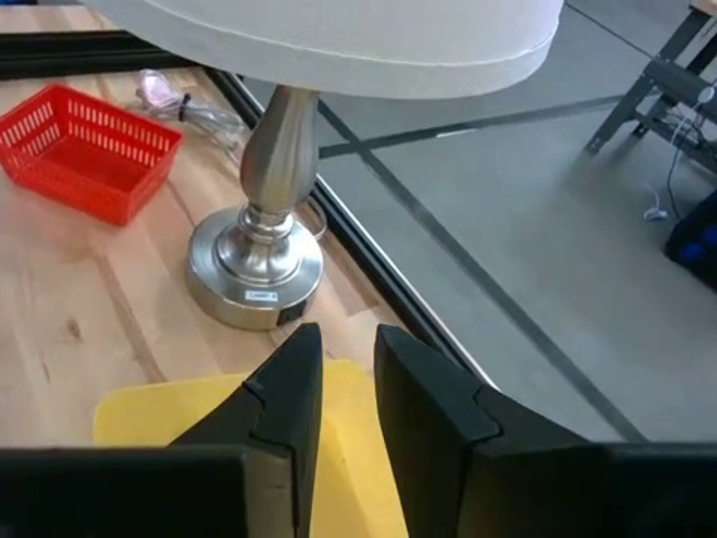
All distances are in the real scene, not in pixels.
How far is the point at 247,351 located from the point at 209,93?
0.401 metres

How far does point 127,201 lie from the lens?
0.425m

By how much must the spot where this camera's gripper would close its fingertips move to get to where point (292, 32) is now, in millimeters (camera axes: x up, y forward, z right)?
(110, 76, -26)

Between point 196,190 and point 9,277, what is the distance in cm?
20.3

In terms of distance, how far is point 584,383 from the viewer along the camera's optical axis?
5.794 feet

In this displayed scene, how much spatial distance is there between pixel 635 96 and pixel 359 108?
1.473 m

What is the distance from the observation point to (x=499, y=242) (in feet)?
7.011

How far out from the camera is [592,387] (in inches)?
69.31

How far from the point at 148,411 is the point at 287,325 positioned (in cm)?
16.1

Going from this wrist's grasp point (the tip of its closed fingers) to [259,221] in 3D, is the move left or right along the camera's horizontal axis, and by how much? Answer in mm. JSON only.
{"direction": "left", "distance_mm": 83}

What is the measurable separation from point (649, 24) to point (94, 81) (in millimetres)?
5035

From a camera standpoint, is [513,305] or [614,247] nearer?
[513,305]

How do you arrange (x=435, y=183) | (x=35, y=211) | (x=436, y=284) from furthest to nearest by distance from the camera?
(x=435, y=183), (x=436, y=284), (x=35, y=211)

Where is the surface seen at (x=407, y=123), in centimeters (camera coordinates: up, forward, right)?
(75.6, 256.5, 24.6)

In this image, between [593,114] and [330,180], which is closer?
[330,180]

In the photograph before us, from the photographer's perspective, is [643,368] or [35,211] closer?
[35,211]

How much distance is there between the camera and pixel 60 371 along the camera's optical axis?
351mm

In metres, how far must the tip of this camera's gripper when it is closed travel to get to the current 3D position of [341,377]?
0.273

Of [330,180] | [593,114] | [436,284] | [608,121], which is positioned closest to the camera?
[436,284]

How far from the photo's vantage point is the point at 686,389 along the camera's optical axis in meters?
1.904

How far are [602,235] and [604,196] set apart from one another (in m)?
0.348

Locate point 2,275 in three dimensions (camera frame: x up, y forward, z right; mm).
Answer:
(-6, 383, -301)

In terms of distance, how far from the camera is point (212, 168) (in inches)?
21.83

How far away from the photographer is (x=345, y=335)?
18.13 inches

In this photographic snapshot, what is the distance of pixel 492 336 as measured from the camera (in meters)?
1.773

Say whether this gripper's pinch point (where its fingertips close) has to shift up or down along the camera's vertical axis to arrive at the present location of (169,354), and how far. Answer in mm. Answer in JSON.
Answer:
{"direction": "down", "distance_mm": 53}

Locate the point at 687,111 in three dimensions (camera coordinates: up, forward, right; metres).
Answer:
(0.859, 2.816, 1.786)
